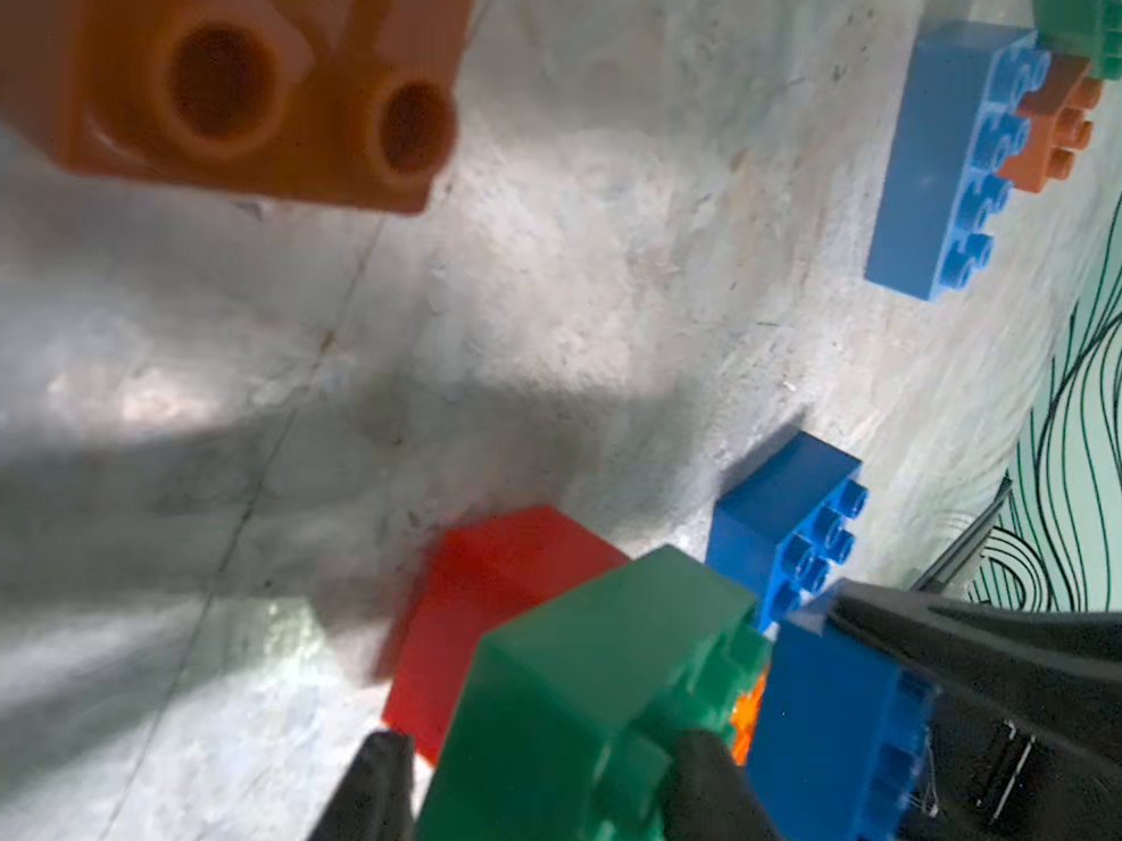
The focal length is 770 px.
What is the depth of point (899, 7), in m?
0.18
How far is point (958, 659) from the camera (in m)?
0.13
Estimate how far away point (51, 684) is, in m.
0.08
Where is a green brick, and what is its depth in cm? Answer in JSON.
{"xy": [634, 663], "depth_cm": 10.0}
